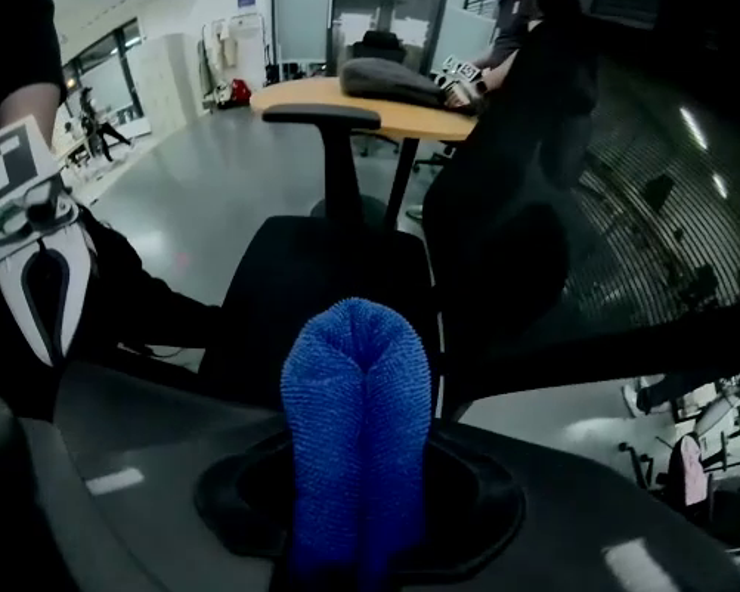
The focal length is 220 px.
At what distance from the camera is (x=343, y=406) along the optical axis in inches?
2.77

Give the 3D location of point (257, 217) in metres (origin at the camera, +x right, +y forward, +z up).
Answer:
(-0.814, 1.475, 0.576)

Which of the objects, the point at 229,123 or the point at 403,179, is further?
the point at 229,123

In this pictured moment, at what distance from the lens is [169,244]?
1280mm

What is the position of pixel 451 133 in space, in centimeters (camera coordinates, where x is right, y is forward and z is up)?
(25.6, 59.1, 50.8)

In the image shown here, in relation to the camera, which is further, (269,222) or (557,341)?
(269,222)

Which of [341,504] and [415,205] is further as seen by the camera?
[415,205]

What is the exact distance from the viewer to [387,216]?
1335mm

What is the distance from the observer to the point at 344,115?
36.9 centimetres

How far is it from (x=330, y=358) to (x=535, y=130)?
362 mm

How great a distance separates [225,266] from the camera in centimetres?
124.4

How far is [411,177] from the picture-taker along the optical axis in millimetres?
1901

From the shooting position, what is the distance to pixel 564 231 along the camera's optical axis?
177 millimetres

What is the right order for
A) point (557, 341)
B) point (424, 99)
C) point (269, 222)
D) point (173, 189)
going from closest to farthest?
1. point (557, 341)
2. point (269, 222)
3. point (424, 99)
4. point (173, 189)

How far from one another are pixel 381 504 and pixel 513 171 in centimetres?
35.7

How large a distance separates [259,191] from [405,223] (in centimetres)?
121.7

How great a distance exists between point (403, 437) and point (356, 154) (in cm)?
245.8

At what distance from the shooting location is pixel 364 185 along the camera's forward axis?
1.747 m

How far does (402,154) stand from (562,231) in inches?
42.86

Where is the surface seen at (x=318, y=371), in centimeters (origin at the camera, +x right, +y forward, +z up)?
(-1.8, 7.5, -2.7)

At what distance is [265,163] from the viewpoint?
186.2 cm

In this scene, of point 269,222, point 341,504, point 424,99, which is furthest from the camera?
point 424,99

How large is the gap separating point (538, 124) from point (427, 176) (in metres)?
1.990
